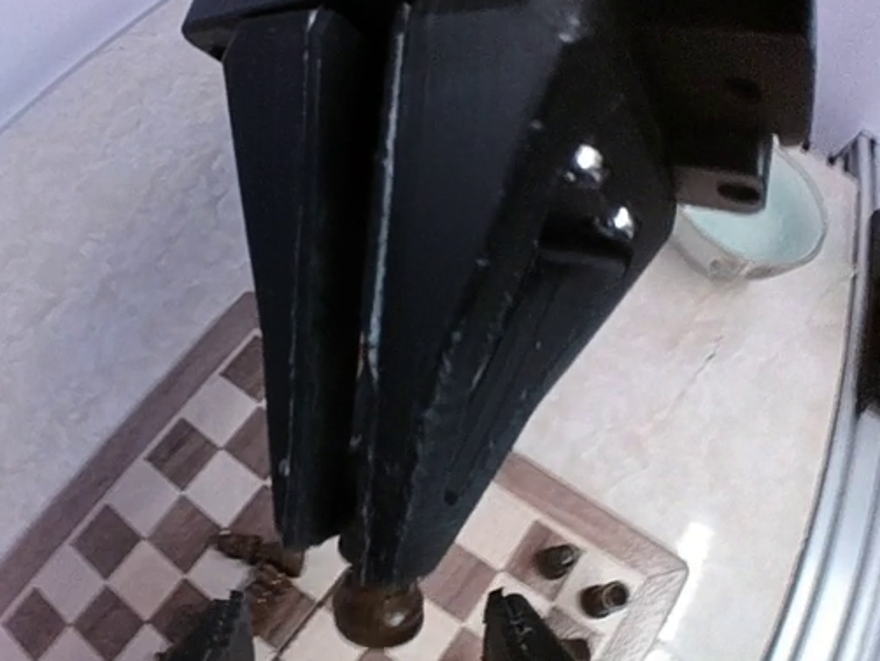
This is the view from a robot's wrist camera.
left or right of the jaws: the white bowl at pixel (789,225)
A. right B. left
A. right
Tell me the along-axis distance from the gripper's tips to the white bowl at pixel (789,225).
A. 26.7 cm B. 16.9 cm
A. 26.7 cm
